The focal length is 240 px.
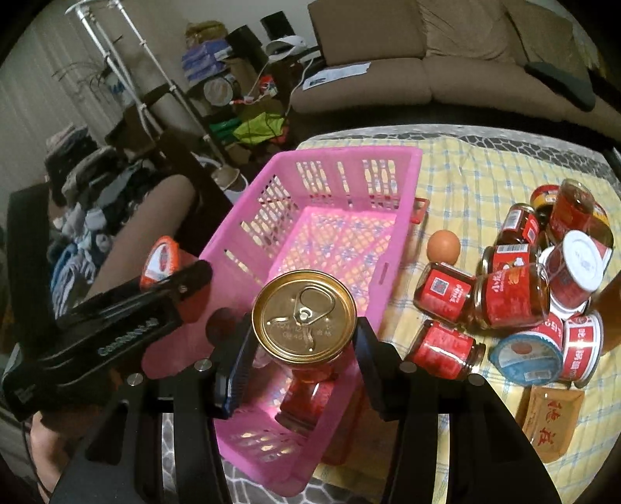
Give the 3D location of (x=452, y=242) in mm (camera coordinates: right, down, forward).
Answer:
(147, -11, 218)

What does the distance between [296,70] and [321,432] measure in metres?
1.241

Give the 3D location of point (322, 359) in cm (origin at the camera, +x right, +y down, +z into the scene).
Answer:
(0.5, 4.7, 9.8)

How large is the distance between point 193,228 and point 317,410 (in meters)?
0.783

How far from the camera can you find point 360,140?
1.463ft

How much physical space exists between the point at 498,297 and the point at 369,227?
193mm

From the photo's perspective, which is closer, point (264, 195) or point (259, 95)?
point (264, 195)

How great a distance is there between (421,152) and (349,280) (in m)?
0.166

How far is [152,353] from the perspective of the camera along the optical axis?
7.58 inches

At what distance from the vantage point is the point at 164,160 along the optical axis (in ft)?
2.279

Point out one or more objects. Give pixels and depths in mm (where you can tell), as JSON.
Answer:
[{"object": "brown packet", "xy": [552, 417]}, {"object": "yellow checked cloth", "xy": [459, 170], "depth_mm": 302}, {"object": "gold-lidded jar", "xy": [304, 314], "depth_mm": 108}, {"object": "egg", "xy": [443, 248], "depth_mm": 220}]

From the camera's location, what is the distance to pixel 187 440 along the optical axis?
0.041m

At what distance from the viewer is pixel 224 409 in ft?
0.202

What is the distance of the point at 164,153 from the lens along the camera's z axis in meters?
0.667

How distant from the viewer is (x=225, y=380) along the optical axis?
0.227 ft

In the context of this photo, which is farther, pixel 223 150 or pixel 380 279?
pixel 223 150

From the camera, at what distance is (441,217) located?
0.273 m

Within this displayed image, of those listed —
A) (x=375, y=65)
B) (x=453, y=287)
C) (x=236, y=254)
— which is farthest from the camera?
(x=375, y=65)
